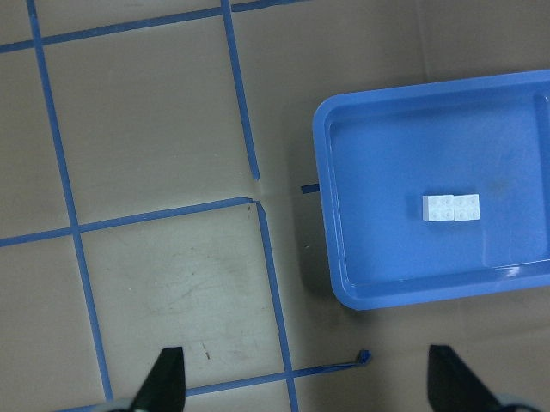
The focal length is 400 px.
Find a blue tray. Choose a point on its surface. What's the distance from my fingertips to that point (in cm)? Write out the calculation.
Where the fingertips would meet: at (308, 350), depth ≈ 16.0 cm
Blue tray: at (392, 146), depth ≈ 51.1 cm
Forward = object depth − fingertip depth = 51.1 − 16.0 = 35.1 cm
Right of the fingertips ≈ 13.5 cm
Down from the fingertips ≈ -13.6 cm
Distance = √(forward² + right² + down²) = √(35.1² + 13.5² + (-13.6)²) = 40.0 cm
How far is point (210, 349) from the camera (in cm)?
52.4
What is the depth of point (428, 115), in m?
0.509
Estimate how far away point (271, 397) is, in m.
0.529
